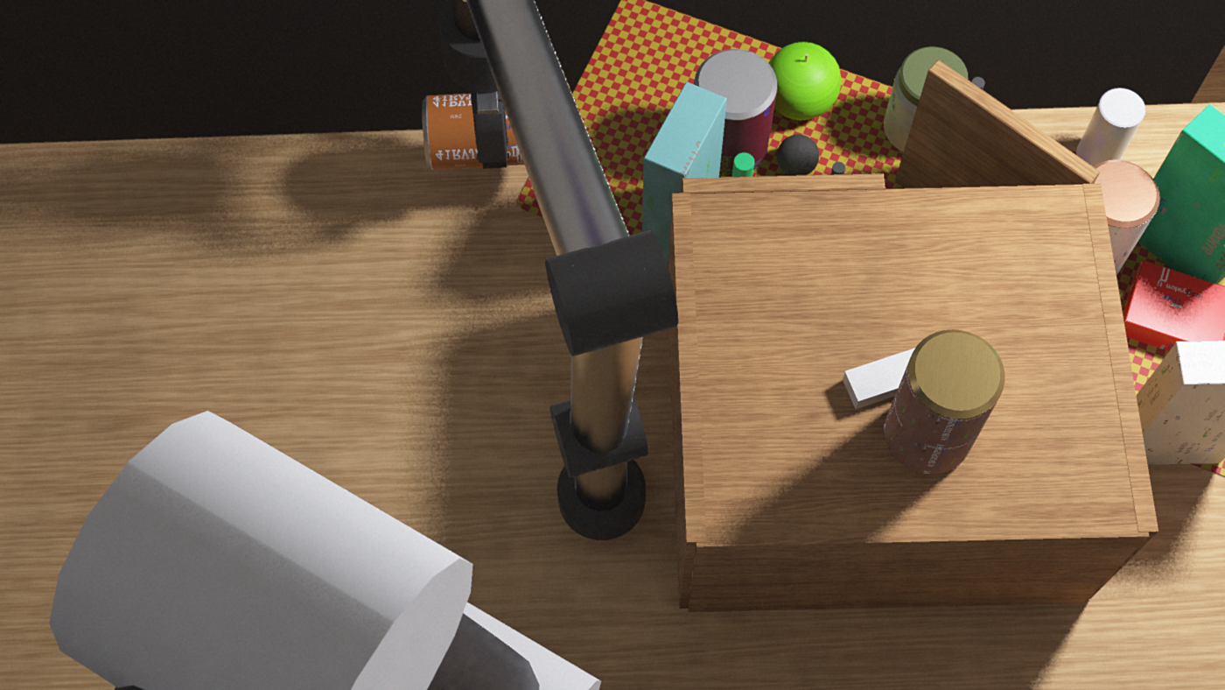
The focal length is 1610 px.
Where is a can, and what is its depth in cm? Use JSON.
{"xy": [943, 401], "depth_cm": 108.8}
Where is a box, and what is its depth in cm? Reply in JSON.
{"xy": [1172, 308], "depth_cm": 142.5}
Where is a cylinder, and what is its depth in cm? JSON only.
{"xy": [1111, 127], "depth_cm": 144.3}
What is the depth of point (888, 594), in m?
1.310
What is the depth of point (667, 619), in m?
1.347
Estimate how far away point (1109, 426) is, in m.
1.210
